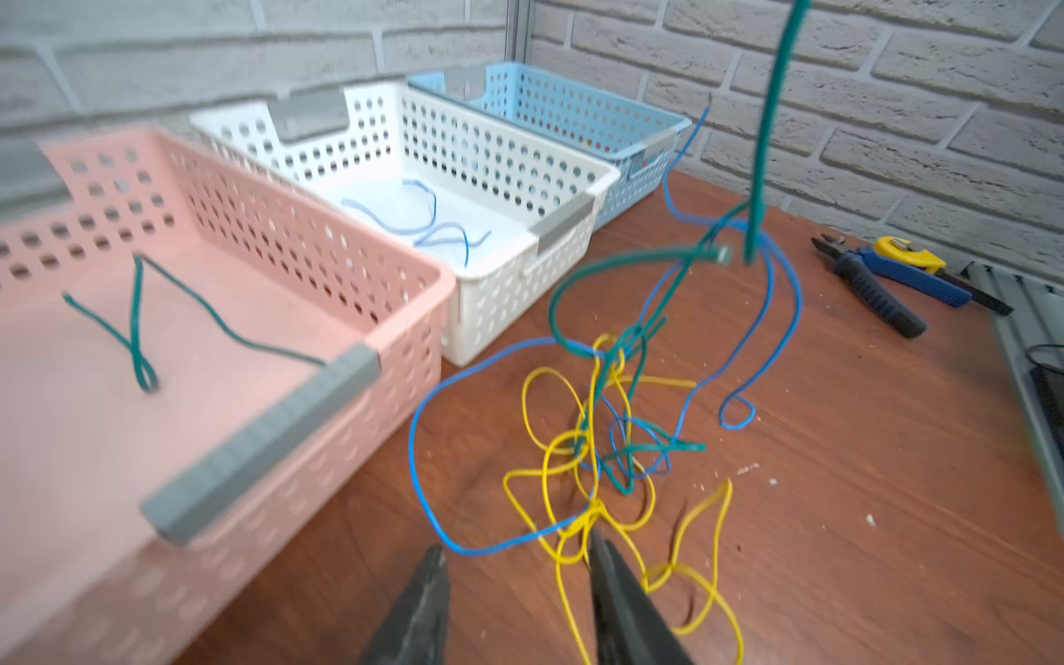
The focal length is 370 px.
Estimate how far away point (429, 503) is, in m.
0.20
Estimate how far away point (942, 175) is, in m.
0.44
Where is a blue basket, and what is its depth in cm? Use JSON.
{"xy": [615, 128], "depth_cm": 51.1}
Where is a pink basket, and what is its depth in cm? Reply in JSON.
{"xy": [123, 467], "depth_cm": 19.0}
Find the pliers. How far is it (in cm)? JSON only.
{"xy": [859, 264], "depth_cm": 38.9}
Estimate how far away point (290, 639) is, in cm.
15.5
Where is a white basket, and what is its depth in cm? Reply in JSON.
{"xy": [515, 185], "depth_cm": 38.2}
